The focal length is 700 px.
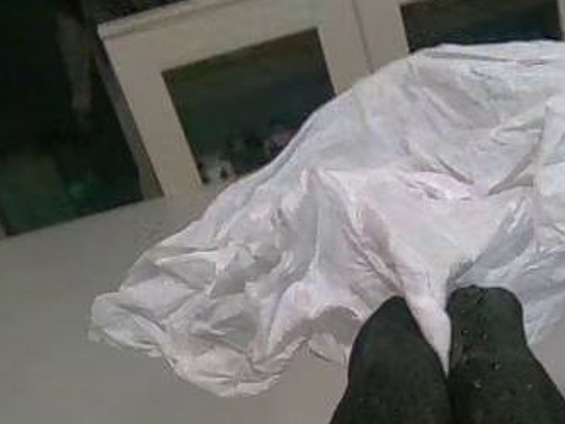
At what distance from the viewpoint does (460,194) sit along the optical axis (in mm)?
121

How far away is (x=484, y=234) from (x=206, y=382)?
0.223ft

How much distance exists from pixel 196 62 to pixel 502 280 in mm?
927

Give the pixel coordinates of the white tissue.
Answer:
(416, 201)

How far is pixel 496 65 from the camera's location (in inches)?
4.88

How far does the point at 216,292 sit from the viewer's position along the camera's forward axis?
13.9 cm

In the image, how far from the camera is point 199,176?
3.466ft

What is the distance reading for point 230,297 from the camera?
13.9 cm

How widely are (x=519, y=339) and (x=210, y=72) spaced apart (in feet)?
3.156

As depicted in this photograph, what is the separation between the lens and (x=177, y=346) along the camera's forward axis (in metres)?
0.146

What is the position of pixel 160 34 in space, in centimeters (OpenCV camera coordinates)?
(-16.0, -23.5, 98.2)

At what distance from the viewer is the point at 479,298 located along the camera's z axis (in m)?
0.095

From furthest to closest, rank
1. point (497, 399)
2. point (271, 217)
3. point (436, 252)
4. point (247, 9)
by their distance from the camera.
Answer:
point (247, 9) > point (271, 217) > point (436, 252) > point (497, 399)

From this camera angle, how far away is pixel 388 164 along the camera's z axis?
13.2cm

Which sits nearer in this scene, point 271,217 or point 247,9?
point 271,217

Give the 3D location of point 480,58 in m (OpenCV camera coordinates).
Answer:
(0.036, -0.028, 0.126)

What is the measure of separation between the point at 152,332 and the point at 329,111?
59mm

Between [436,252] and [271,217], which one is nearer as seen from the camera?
[436,252]
